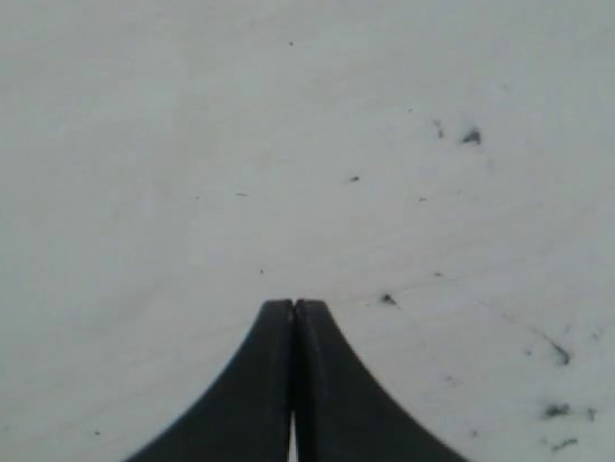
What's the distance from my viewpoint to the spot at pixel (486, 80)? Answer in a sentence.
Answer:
Relative to the camera, the spot at pixel (486, 80) sits at a depth of 22.6 centimetres.
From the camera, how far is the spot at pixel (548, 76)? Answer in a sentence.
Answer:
The estimated depth of the spot at pixel (548, 76) from the camera is 22.6 centimetres.
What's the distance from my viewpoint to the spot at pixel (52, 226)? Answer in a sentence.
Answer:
The photo places the spot at pixel (52, 226) at a depth of 21.8 centimetres.
